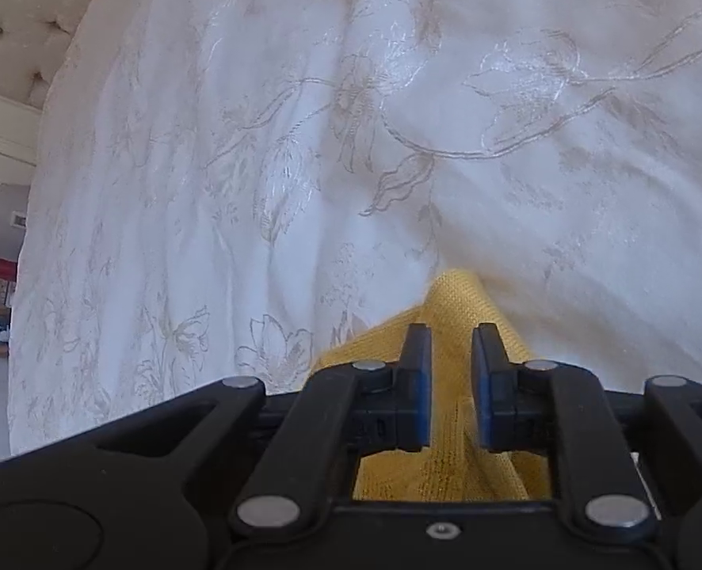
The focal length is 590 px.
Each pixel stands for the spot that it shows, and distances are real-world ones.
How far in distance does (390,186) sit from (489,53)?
0.229 ft

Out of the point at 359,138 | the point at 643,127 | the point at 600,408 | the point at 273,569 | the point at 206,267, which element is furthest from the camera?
the point at 206,267

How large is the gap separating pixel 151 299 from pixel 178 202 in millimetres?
89

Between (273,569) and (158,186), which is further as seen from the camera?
(158,186)

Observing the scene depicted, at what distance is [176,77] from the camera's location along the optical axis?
0.582 m

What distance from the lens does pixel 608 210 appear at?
0.166 meters

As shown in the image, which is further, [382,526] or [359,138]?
[359,138]

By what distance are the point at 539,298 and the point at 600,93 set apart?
0.230 ft

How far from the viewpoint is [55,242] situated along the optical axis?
93.1 centimetres

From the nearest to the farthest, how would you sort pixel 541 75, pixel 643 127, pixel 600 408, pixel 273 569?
pixel 273 569 → pixel 600 408 → pixel 643 127 → pixel 541 75

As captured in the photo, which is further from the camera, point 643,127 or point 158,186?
point 158,186

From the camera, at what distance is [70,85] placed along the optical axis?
1.092m

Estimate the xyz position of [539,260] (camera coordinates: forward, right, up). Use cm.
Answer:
(18.3, 6.0, 0.7)

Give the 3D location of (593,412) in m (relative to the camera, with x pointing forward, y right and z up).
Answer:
(0.081, 0.035, -0.020)

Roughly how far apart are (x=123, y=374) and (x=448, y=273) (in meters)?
0.414

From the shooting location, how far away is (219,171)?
39.1cm

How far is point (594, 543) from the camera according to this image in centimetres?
5.3

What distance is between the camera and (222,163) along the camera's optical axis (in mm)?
389

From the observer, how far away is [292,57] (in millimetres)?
359

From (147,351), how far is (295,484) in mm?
434

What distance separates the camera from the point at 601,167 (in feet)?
0.554

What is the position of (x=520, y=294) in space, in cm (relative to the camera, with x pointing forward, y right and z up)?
(18.8, 5.5, -0.4)

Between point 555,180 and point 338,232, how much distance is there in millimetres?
119
